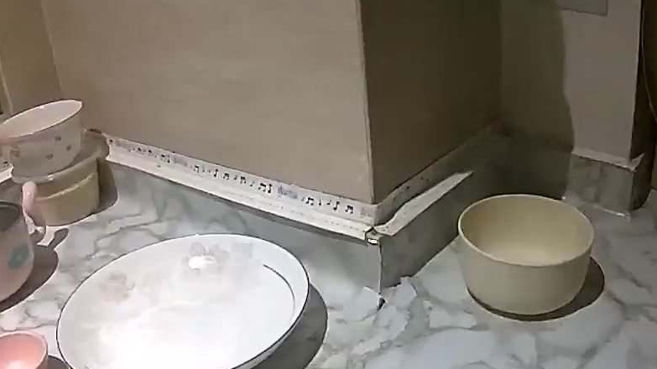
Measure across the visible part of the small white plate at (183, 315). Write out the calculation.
Physical size ≈ 20.1 cm
Edges: (57, 338), (307, 293)
Size in the image = √((307 − 57)² + (338 − 293)²) = 254 px
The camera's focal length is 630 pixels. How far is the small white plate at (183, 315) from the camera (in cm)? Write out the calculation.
Distance = focal length × physical size ÷ size in the image = 630 × 20.1 ÷ 254 = 49.9 cm
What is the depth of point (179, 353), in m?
0.466
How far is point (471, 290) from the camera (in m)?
0.502
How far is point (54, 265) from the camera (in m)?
0.620
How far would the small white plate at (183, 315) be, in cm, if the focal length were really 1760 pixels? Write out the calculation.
Distance = focal length × physical size ÷ size in the image = 1760 × 20.1 ÷ 254 = 139.3 cm
